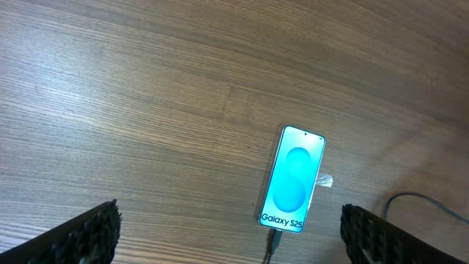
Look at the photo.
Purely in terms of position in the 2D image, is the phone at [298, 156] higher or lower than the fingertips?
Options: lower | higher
higher
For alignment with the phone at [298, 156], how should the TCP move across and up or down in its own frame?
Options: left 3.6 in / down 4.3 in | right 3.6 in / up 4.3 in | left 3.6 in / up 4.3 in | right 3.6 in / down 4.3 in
right 3.6 in / down 4.3 in
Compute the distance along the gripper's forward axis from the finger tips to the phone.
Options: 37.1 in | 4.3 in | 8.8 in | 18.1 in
8.8 in
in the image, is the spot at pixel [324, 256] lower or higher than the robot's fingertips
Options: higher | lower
lower
